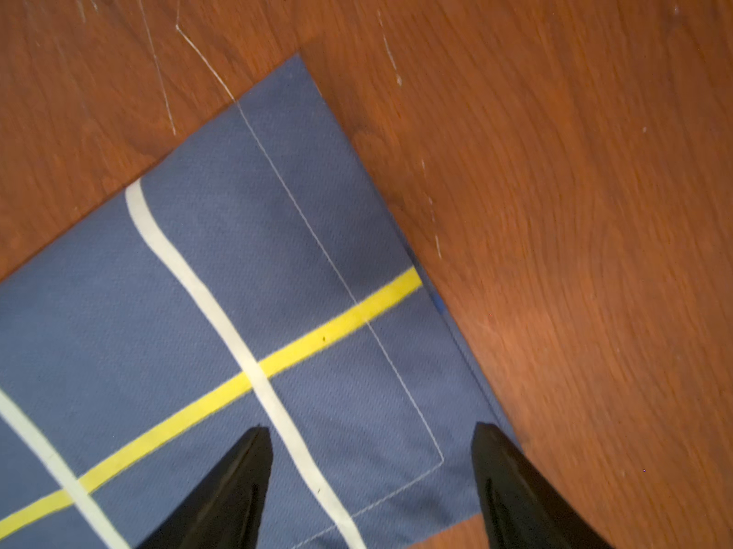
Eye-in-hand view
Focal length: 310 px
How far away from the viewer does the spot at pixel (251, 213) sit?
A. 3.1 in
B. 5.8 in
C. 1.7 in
B
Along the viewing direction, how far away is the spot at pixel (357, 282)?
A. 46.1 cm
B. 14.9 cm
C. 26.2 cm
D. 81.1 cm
B
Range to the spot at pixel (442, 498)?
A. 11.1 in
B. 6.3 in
B
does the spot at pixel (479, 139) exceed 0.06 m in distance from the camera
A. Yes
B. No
A
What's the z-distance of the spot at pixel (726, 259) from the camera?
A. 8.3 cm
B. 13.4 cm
B
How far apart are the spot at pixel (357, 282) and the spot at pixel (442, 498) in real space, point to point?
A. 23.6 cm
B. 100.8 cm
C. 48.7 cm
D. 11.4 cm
D
